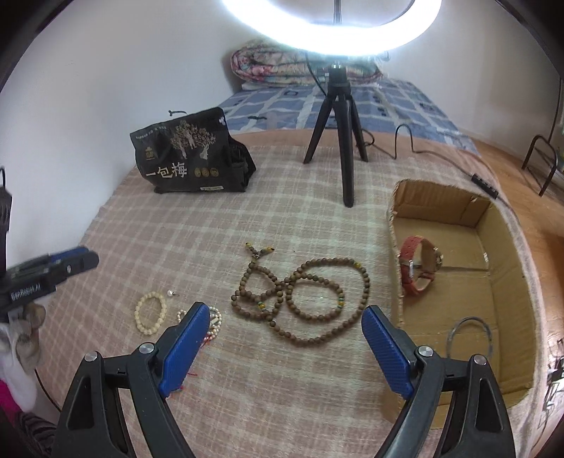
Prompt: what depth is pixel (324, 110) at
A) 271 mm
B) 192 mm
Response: A)

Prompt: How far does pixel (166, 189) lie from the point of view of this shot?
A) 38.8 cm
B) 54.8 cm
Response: A)

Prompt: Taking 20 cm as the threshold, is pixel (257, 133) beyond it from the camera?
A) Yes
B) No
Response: A)

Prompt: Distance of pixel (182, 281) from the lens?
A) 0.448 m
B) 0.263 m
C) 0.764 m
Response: B)

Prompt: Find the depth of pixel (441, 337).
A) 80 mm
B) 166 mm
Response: B)

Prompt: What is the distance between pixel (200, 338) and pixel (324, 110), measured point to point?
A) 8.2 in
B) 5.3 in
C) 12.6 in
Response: C)

